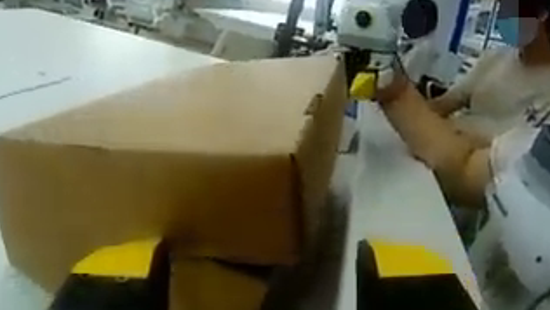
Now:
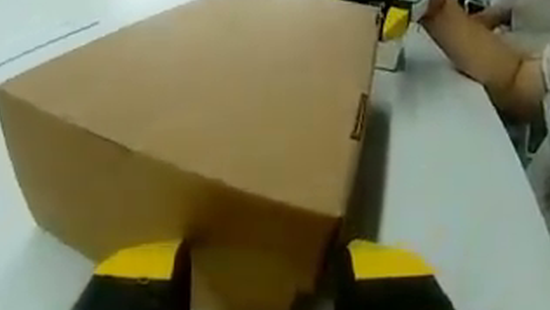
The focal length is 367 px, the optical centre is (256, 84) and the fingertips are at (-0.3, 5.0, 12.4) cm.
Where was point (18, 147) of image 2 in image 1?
[3, 187]
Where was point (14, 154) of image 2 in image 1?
out of view
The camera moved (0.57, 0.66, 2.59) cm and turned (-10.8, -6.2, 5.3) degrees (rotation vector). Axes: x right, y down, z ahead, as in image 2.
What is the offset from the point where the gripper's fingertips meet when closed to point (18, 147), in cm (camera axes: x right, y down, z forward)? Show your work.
Same point in image 1: (3, 187)
Lens distortion: too large to triangulate
Depth by eye ≈ 14.1 cm
Right of the camera ≈ -10.9 cm
Down from the camera ≈ 2.9 cm
From the fingertips = (right, down, depth) - fingertips = (-10.9, 2.9, 14.1) - (-0.3, 5.0, 12.4) = (-10.6, -2.1, 1.7) cm
Would the fingertips close on that exact spot? no
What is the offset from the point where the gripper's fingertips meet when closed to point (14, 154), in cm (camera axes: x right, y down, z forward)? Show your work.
Same point in image 1: out of view, so can't triangulate
Depth by eye ≈ 14.6 cm
Right of the camera ≈ -11.6 cm
Down from the camera ≈ 3.4 cm
From the fingertips = (right, down, depth) - fingertips = (-11.6, 3.4, 14.6) - (-0.3, 5.0, 12.4) = (-11.3, -1.6, 2.2) cm
Would the fingertips close on that exact spot? no
